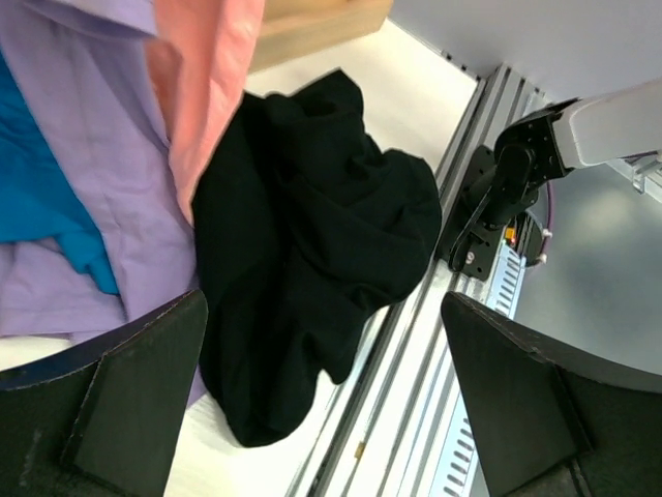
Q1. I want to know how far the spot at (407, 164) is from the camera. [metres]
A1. About 0.363 m.

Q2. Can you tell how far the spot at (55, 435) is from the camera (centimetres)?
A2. About 6.8 cm.

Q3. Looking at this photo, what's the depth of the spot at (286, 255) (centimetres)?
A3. About 32.4 cm.

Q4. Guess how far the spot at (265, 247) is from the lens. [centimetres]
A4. About 31.8 cm.

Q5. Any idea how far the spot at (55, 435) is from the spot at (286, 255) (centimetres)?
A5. About 25.8 cm.

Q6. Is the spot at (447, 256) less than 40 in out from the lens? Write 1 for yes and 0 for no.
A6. 1

